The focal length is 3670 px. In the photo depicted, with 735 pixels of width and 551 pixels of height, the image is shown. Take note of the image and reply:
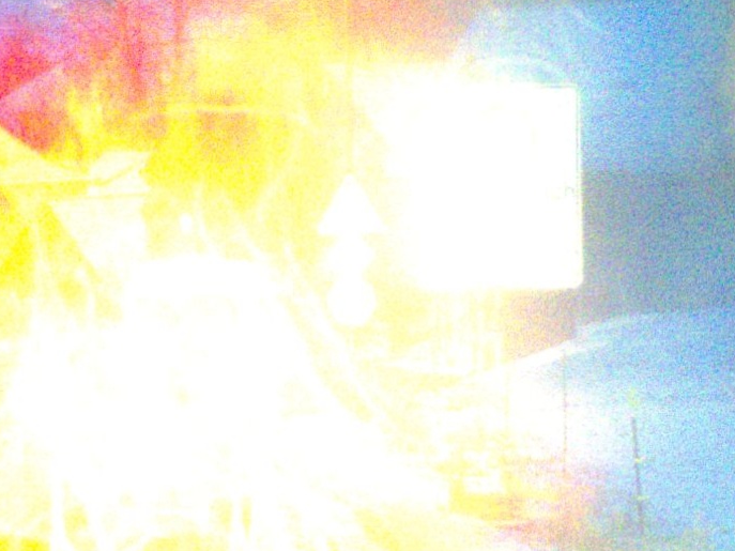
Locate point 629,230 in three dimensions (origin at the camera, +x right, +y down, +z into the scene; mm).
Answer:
(2042, -350, 28825)

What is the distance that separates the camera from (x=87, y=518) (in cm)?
2579

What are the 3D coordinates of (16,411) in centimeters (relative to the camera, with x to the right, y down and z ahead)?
(-249, 95, 2587)

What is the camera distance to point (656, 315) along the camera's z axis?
1136 inches

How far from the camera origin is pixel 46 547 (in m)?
25.8

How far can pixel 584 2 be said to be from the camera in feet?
94.5

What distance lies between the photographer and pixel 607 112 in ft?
94.8

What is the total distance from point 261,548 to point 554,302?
4213mm

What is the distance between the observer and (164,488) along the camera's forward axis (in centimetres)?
2583

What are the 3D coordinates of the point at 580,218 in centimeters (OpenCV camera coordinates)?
(166, -44, 2888)

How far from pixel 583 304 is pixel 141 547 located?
4.82m

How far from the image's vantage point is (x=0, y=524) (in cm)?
2574

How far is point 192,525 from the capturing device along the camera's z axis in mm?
25825

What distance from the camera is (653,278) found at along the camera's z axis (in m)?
28.8
